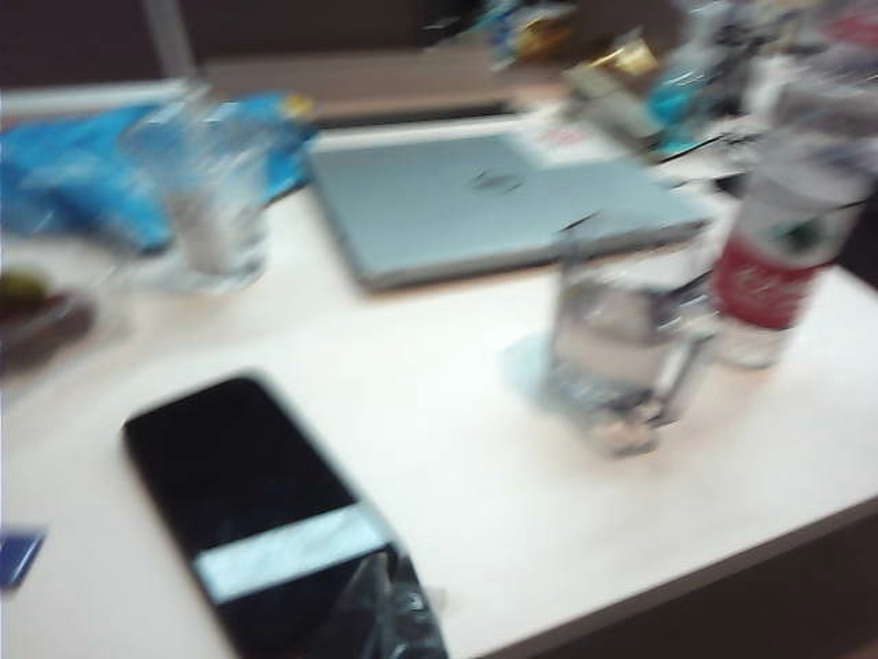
[request] how far sideways is the bottle at pixel (812, 181) from the tool tip
In mm, please.
[reply] right by 205 millimeters
[request] How much farther forward along the approach axis is the bottle at pixel (812, 181) than the fingertips, in mm?
[reply] 278 millimeters
